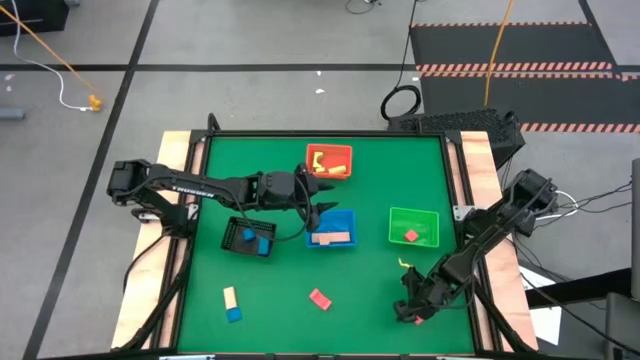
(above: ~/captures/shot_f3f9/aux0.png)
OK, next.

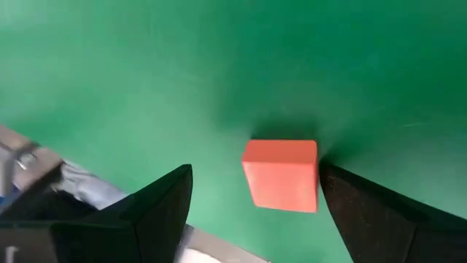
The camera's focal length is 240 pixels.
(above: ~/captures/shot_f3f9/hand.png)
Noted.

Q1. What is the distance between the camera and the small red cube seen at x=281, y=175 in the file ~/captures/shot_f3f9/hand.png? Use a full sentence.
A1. Seen from the camera, the small red cube seen at x=281, y=175 in the file ~/captures/shot_f3f9/hand.png lies at a depth of 99 mm.

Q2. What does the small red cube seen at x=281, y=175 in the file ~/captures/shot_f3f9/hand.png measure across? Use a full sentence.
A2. To grasp the small red cube seen at x=281, y=175 in the file ~/captures/shot_f3f9/hand.png, the gripper must open about 31 mm.

